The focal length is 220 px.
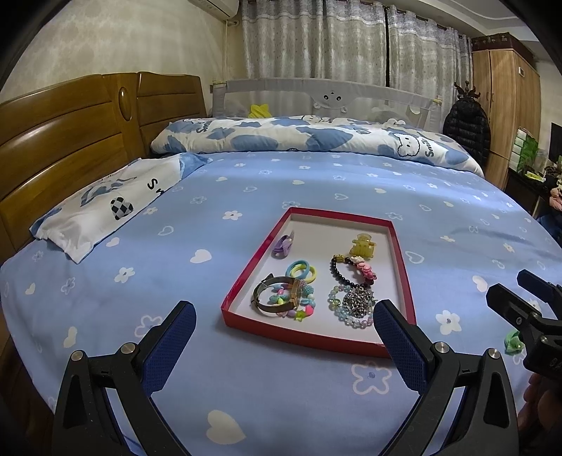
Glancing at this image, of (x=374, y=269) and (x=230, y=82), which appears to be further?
(x=230, y=82)

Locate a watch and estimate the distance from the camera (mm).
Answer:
(278,295), 268 mm

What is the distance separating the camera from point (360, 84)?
1.246 m

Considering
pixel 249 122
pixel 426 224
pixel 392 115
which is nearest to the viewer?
pixel 426 224

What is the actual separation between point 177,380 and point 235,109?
185.3cm

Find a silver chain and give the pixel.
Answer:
[357, 302]

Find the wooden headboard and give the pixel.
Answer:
(70,140)

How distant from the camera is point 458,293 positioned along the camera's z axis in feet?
0.823

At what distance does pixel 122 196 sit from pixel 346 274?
1.948 feet

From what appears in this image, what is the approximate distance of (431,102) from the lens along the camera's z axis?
117.8 centimetres

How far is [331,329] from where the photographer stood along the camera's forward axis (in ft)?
0.740

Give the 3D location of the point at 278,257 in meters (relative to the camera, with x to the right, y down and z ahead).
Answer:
(-0.009, 0.027, 0.343)

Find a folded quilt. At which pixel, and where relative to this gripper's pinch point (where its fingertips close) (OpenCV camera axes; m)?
(299, 137), offset (0.071, -0.530, 0.825)

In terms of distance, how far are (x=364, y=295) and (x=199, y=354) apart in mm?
212

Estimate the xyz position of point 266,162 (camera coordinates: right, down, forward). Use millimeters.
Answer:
(-68, -302, 800)

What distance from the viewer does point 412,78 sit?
1531 mm

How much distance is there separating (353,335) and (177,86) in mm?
1624

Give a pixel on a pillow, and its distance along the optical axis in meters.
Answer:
[105, 207], 0.414 meters

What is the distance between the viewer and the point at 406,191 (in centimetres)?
59.3

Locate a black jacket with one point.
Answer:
(465, 126)

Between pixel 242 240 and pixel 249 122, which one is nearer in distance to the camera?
pixel 242 240

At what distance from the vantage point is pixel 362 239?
13.56 inches

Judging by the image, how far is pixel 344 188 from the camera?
1.945 ft
